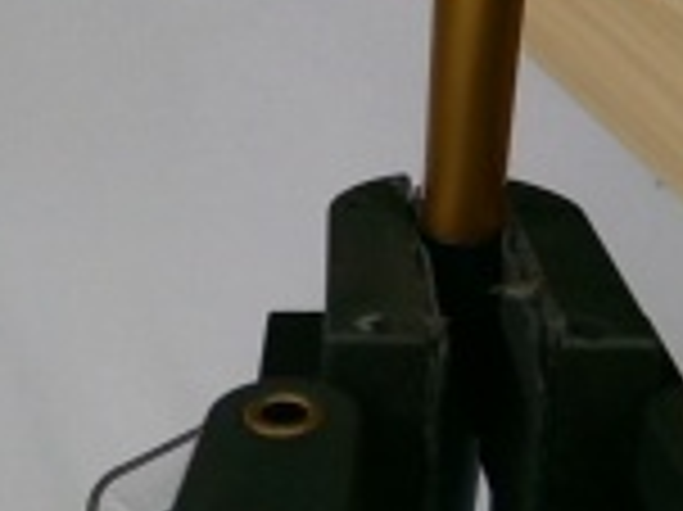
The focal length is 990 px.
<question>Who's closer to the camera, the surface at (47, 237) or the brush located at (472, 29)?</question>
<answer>brush located at (472, 29)</answer>
